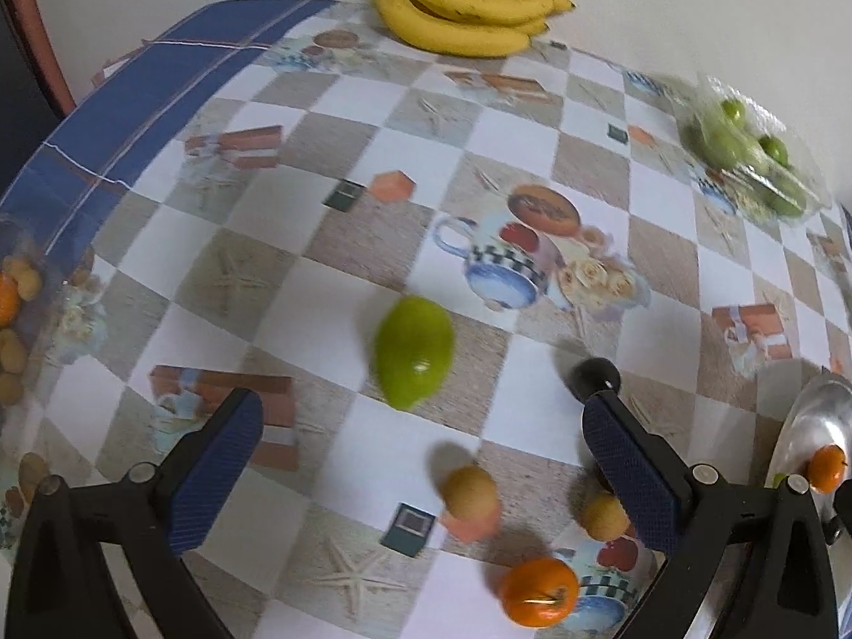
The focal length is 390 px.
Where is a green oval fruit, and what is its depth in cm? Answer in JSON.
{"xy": [414, 341], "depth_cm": 17.1}
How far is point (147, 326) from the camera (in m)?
0.199
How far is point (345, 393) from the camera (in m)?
0.191
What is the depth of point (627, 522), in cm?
14.5
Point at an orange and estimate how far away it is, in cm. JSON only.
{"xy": [540, 590], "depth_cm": 11.9}
